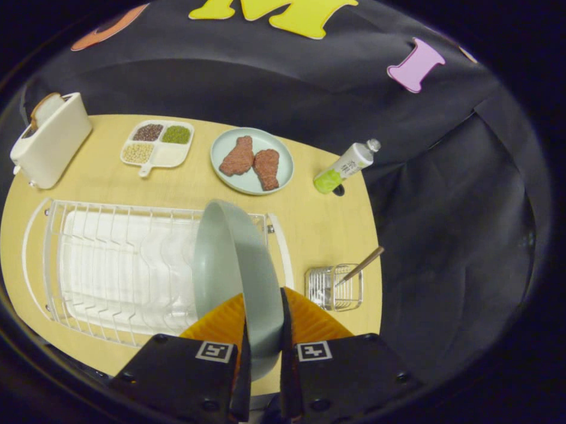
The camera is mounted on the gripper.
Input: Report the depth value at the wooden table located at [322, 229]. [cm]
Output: Depth: 48.4 cm.
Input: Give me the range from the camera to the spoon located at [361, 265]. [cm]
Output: Depth: 31.4 cm.
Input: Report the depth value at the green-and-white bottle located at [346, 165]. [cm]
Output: Roughly 41.7 cm from the viewpoint.
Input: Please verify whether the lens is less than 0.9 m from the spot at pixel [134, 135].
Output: Yes
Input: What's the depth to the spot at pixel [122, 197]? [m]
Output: Depth: 0.288 m.
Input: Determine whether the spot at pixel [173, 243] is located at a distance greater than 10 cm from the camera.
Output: Yes
